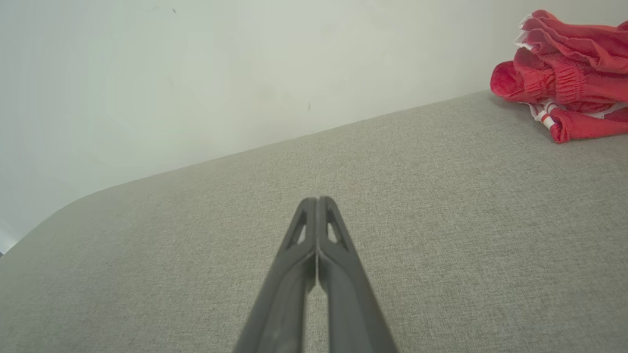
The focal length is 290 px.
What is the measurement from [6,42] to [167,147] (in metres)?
0.405

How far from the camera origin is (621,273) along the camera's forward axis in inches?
5.87

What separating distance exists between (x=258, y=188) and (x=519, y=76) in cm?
35.0

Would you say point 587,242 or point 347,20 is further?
point 347,20

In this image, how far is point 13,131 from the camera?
0.778m

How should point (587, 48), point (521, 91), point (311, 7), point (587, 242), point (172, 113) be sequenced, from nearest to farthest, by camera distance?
1. point (587, 242)
2. point (587, 48)
3. point (521, 91)
4. point (311, 7)
5. point (172, 113)

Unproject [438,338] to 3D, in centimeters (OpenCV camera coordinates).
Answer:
(7.0, 9.1, 15.4)

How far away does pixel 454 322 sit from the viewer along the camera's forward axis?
0.520 ft

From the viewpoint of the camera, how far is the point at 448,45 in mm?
544

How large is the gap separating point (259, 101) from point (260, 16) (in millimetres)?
159

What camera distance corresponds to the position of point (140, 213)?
39.0 centimetres

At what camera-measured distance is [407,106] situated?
0.608m

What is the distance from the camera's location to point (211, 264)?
0.256 meters

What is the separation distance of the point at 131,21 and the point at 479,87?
696mm

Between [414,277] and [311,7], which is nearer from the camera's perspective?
[414,277]

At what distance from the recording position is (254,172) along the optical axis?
39.6cm

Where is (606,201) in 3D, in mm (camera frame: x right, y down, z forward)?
(208, 17, 191)

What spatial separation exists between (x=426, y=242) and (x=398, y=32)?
1.523ft

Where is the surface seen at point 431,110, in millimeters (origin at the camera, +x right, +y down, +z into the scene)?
(165, -92, 410)

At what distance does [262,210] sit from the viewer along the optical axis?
0.303 m

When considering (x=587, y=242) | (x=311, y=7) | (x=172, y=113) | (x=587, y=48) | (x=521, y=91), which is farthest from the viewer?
(x=172, y=113)

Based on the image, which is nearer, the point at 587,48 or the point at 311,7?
the point at 587,48

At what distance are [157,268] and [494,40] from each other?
2.084 feet
